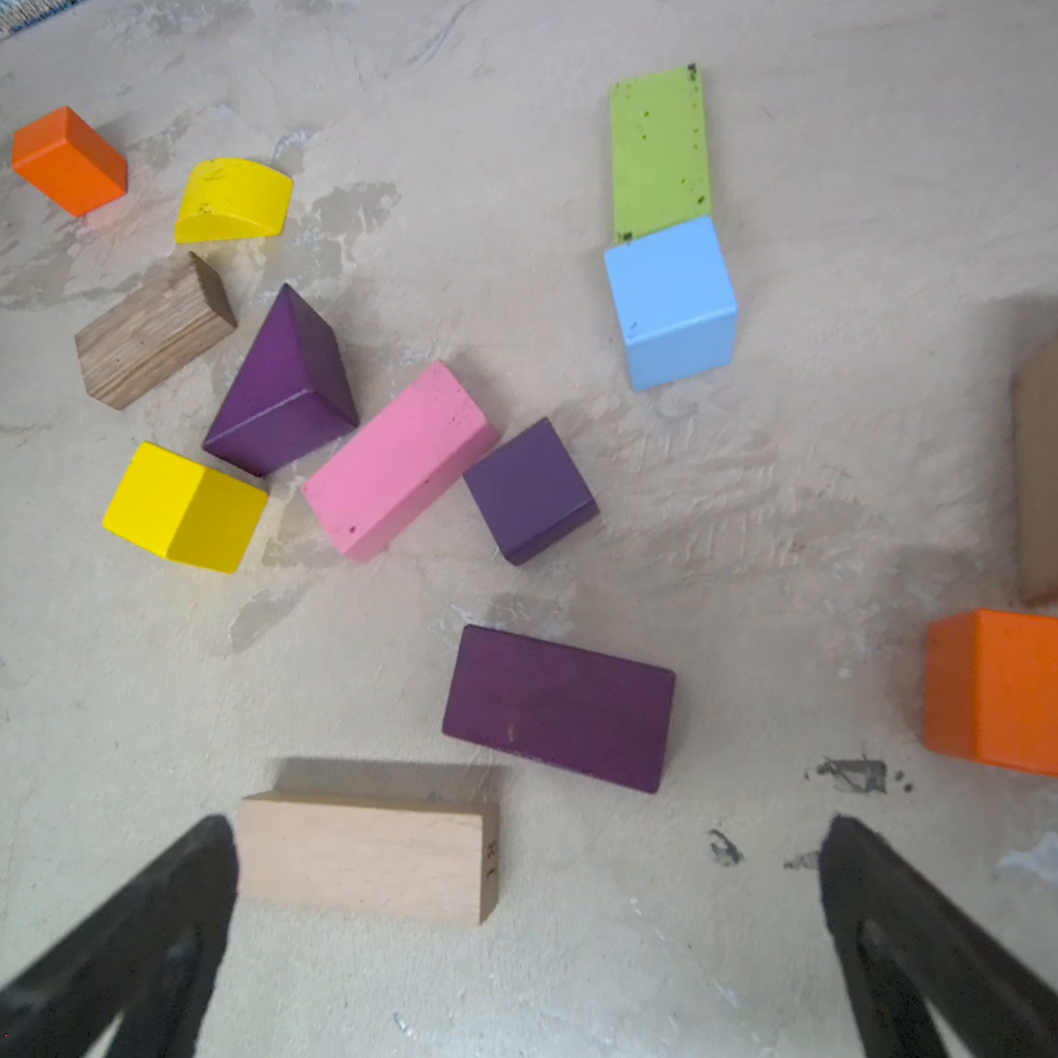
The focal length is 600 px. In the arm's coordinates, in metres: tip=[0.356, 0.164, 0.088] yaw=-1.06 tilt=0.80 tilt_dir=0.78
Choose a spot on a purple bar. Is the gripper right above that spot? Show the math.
Purple bar: at (558, 708)
Going straight down, the gripper lands at: (606, 806)
Gap right in the image ≈ -0.010 m
Gap up in the image ≈ 0.024 m
Image right, in the arm's axes = (cos(yaw), sin(yaw)) = (cos(-1.06), sin(-1.06)) = (0.489, -0.872)
Image up, in the arm's axes = (-sin(yaw), cos(yaw)) = (0.872, 0.489)
Move = gap right * image right + gap up * image up = -0.010 * (0.489, -0.872) + 0.024 * (0.872, 0.489) = (0.016, 0.020) m
Goal = tip + move = (0.356, 0.164) + (0.016, 0.020) = (0.372, 0.184) m
Distance to move = sqrt(0.016^2 + 0.020^2) = 0.026 m
Lined up (within 0.02 m)? 0.026 >= 0.02, so no
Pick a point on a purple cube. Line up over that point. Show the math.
Purple cube: at (529, 490)
Going straight down, the gripper lands at: (606, 806)
Gap right in the image ≈ -0.018 m
Gap up in the image ≈ 0.081 m
Image right, in the arm's axes = (cos(yaw), sin(yaw)) = (cos(-1.06), sin(-1.06)) = (0.489, -0.872)
Image up, in the arm's axes = (-sin(yaw), cos(yaw)) = (0.872, 0.489)
Move = gap right * image right + gap up * image up = -0.018 * (0.489, -0.872) + 0.081 * (0.872, 0.489) = (0.062, 0.055) m
Goal = tip + move = (0.356, 0.164) + (0.062, 0.055) = (0.418, 0.219) m
Distance to move = sqrt(0.062^2 + 0.055^2) = 0.083 m
Lined up before moving (within 0.02 m)? 0.083 >= 0.02, so no
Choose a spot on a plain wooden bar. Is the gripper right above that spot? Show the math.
Plain wooden bar: at (366, 856)
Going straight down, the gripper lands at: (606, 806)
Gap right in the image ≈ -0.065 m
Gap up in the image ≈ -0.013 m
Image right, in the arm's axes = (cos(yaw), sin(yaw)) = (cos(-1.06), sin(-1.06)) = (0.489, -0.872)
Image up, in the arm's axes = (-sin(yaw), cos(yaw)) = (0.872, 0.489)
Move = gap right * image right + gap up * image up = -0.065 * (0.489, -0.872) + (-0.013) * (0.872, 0.489) = (-0.043, 0.050) m
Goal = tip + move = (0.356, 0.164) + (-0.043, 0.050) = (0.313, 0.214) m
Distance to move = sqrt((-0.043)^2 + 0.050^2) = 0.066 m
Lined up (within 0.02 m)? 0.066 >= 0.02, so no
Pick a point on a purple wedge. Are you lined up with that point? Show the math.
Purple wedge: at (285, 384)
Going straight down, the gripper lands at: (606, 806)
Gap right in the image ≈ -0.094 m
Gap up in the image ≈ 0.116 m
Image right, in the arm's axes = (cos(yaw), sin(yaw)) = (cos(-1.06), sin(-1.06)) = (0.489, -0.872)
Image up, in the arm's axes = (-sin(yaw), cos(yaw)) = (0.872, 0.489)
Move = gap right * image right + gap up * image up = -0.094 * (0.489, -0.872) + 0.116 * (0.872, 0.489) = (0.055, 0.139) m
Goal = tip + move = (0.356, 0.164) + (0.055, 0.139) = (0.411, 0.303) m
Distance to move = sqrt(0.055^2 + 0.139^2) = 0.149 m
Lined up (within 0.02 m)? 0.149 >= 0.02, so no
